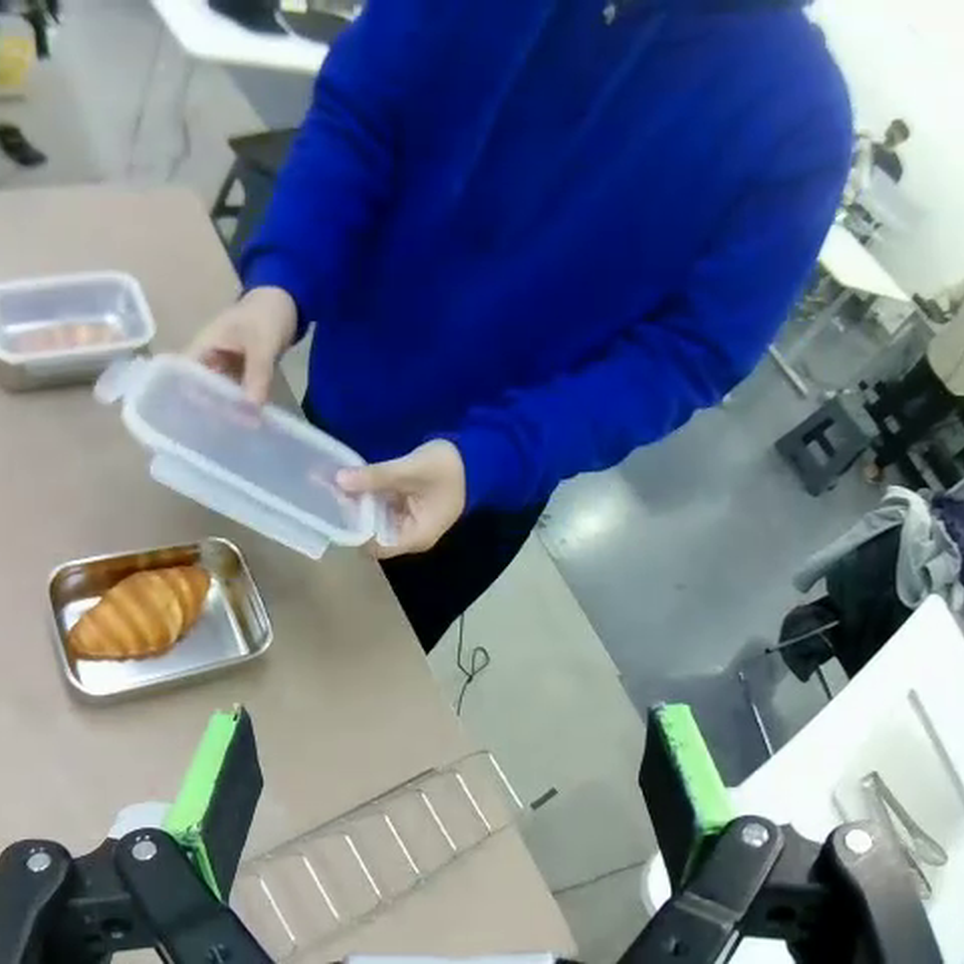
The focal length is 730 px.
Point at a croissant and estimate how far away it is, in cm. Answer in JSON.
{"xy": [141, 617], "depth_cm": 60.8}
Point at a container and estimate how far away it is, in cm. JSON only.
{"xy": [51, 330], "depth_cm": 76.1}
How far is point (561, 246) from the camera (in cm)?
57.4
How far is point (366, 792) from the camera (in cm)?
62.9
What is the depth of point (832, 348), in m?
4.24
